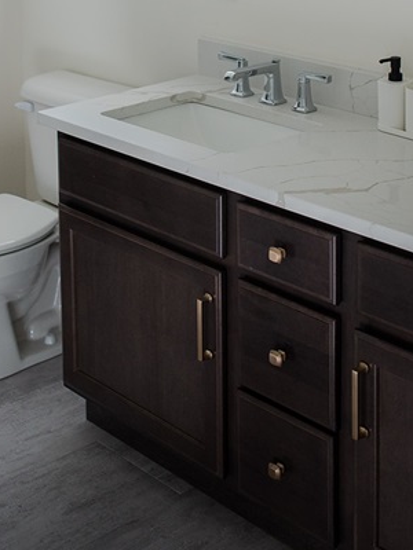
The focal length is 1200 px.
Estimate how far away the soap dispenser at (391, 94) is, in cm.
246.5
